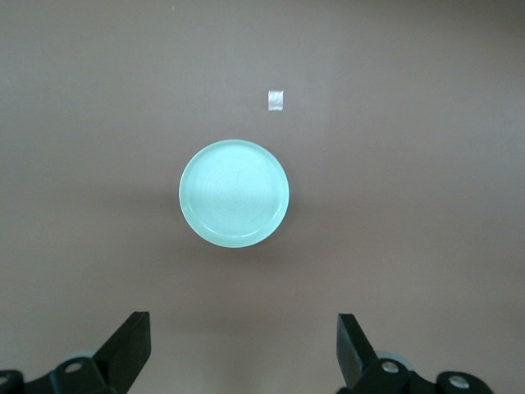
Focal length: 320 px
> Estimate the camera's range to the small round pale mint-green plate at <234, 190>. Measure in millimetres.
549mm
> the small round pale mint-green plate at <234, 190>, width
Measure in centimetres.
18.5cm
